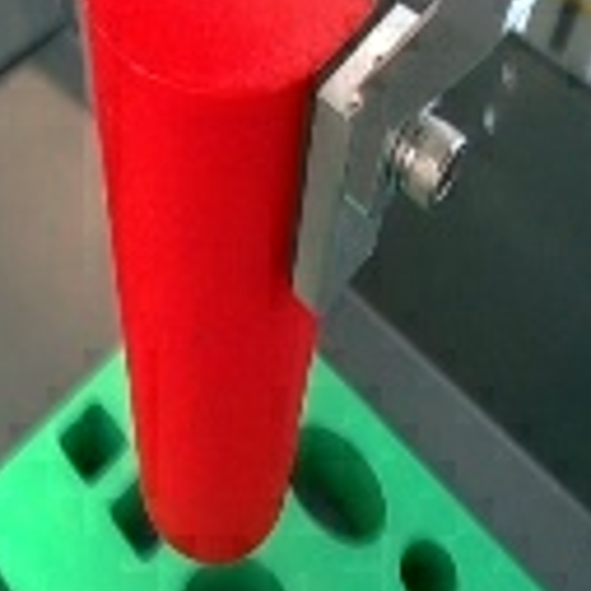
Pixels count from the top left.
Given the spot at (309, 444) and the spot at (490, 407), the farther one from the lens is the spot at (490, 407).
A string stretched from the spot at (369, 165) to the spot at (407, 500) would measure 0.265 m.
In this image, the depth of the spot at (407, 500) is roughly 0.362 m.
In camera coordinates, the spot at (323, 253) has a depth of 0.128 m.
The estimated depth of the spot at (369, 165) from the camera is 0.117 m.
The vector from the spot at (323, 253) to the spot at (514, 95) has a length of 0.253 m.
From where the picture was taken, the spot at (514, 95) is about 0.354 m away.
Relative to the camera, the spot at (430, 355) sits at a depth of 0.461 m.
